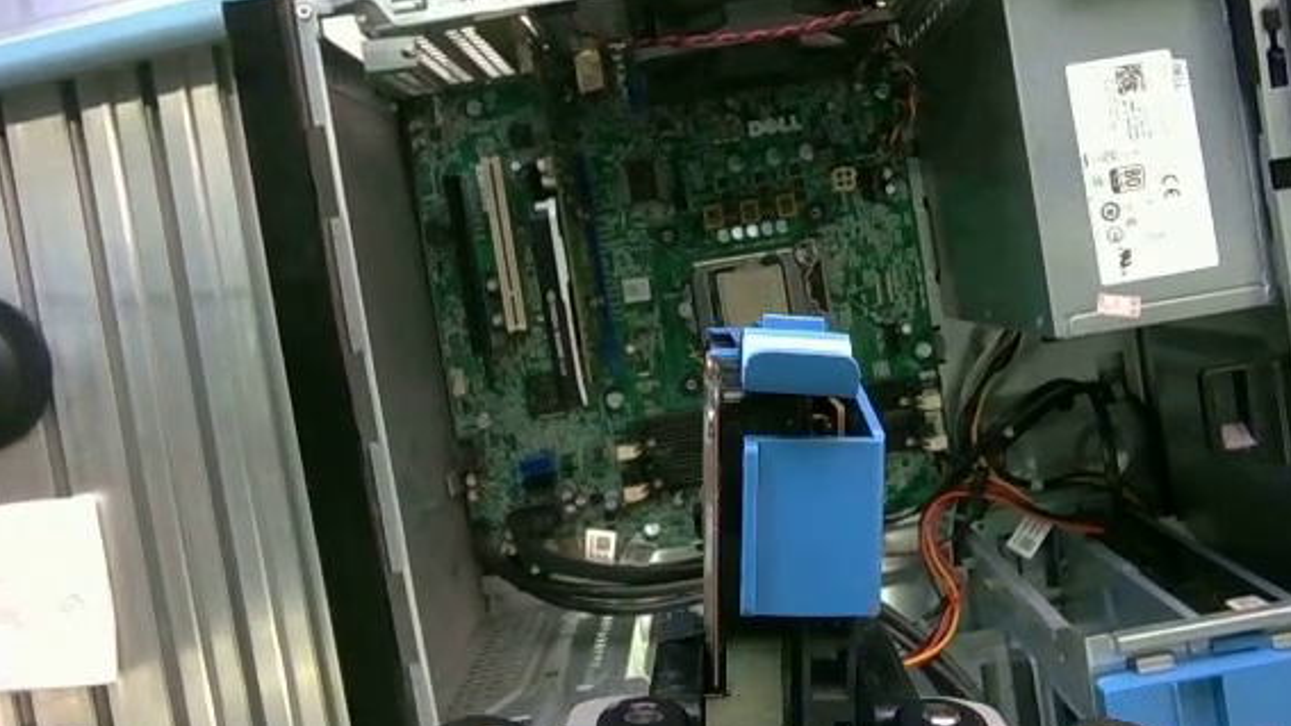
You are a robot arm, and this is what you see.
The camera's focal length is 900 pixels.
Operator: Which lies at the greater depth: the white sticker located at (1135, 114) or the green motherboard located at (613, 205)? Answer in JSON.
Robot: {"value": "green motherboard"}
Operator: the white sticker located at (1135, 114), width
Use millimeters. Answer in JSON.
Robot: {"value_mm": 42}
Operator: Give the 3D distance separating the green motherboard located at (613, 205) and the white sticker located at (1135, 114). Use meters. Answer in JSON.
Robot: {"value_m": 0.241}
